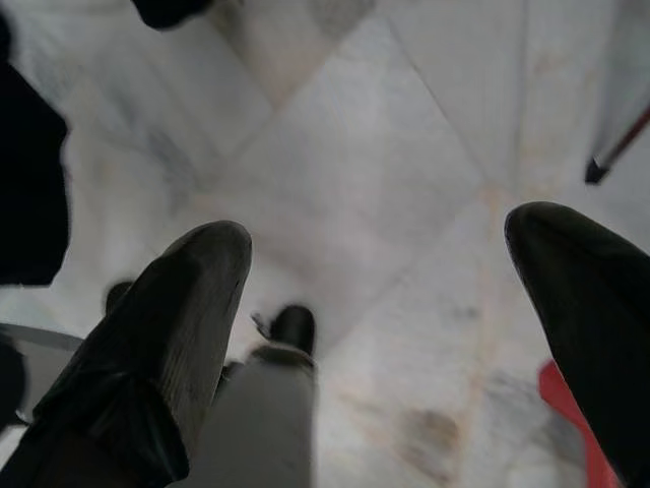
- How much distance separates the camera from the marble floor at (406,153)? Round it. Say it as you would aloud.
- Sixty-four centimetres.
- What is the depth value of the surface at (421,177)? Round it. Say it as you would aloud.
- Sixty-four centimetres.
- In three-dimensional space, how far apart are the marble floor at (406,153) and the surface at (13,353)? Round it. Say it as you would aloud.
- Fifty-four centimetres.
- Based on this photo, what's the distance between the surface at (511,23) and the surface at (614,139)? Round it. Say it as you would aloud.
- Twenty-three centimetres.
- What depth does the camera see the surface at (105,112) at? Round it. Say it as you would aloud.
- Sixty-five centimetres.
